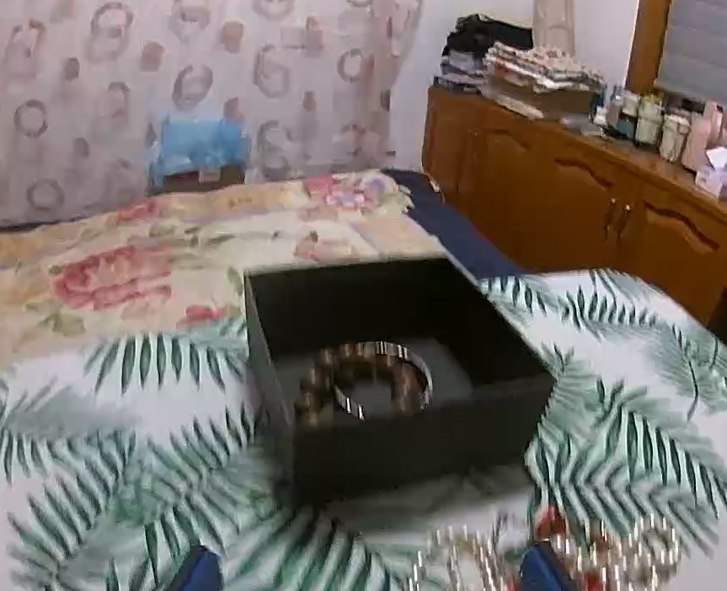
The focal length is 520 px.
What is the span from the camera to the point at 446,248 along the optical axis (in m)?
1.19

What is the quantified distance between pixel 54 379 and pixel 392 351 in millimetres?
217

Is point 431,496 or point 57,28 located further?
point 57,28

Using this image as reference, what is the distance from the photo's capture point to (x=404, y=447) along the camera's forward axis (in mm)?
218

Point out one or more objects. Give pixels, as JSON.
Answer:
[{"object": "brown bead bracelet", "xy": [366, 381]}]

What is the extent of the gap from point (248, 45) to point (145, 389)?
1.91m

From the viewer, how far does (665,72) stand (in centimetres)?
158.4

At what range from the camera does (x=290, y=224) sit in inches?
48.89

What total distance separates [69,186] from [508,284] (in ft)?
6.24

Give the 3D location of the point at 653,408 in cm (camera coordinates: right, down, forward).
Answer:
(19.7, 6.7, 30.6)

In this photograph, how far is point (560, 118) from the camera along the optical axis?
1.64m

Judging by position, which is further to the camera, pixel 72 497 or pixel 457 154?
pixel 457 154

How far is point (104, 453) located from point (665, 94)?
2063 millimetres

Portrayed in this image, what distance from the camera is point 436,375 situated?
0.31 meters

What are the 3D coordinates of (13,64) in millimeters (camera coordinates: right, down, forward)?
(-1245, -940, 1455)

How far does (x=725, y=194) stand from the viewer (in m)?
1.12

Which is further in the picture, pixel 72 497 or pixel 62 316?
pixel 62 316

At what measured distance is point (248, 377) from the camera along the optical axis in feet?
0.99
